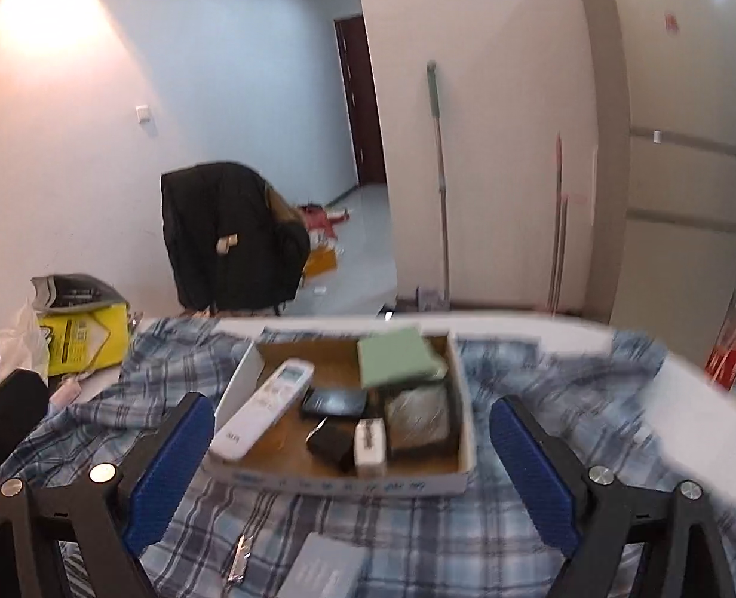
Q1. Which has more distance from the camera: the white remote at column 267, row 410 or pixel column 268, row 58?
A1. pixel column 268, row 58

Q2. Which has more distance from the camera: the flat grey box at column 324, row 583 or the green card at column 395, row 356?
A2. green card

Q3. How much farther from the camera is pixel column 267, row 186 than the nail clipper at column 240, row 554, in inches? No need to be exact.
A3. 48

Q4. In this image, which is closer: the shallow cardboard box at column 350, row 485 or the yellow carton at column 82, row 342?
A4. shallow cardboard box

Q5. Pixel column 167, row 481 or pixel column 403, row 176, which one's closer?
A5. pixel column 167, row 481

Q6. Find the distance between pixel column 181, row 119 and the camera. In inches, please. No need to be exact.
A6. 73

